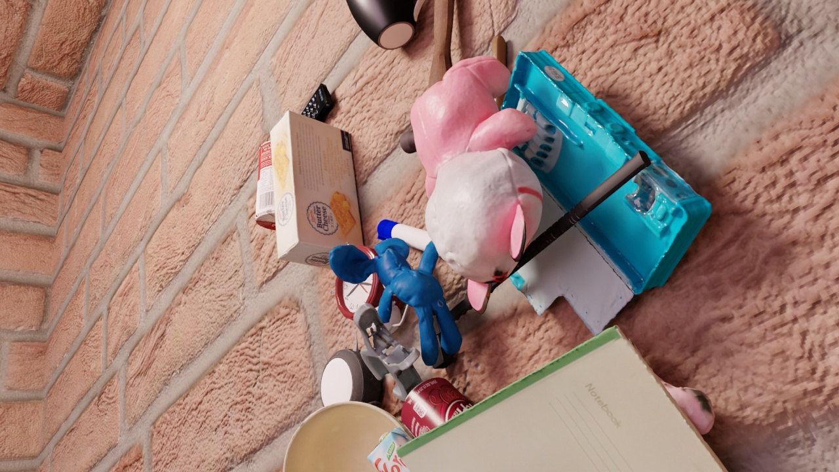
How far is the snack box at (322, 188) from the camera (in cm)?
82.3
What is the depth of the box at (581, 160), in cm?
53.8
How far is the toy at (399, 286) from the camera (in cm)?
62.0
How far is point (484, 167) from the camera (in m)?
0.488
